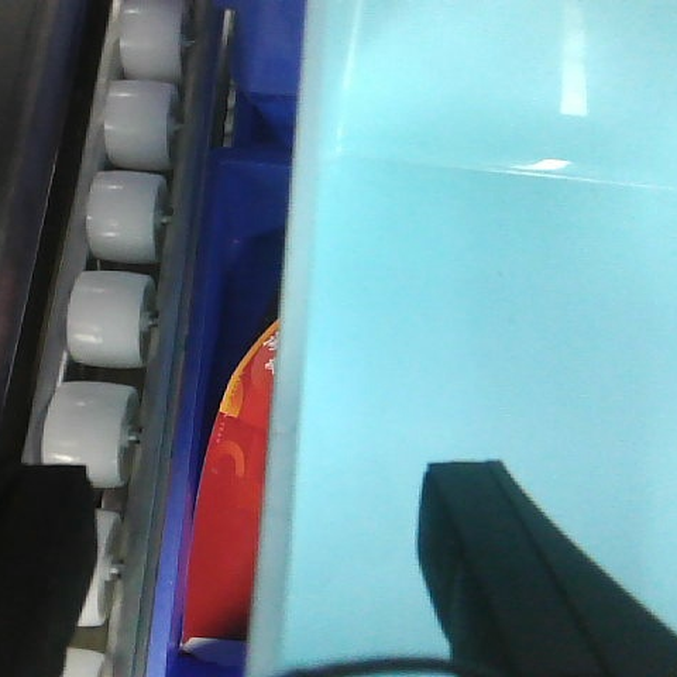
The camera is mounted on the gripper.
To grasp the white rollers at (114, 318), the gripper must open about 2.9 cm.
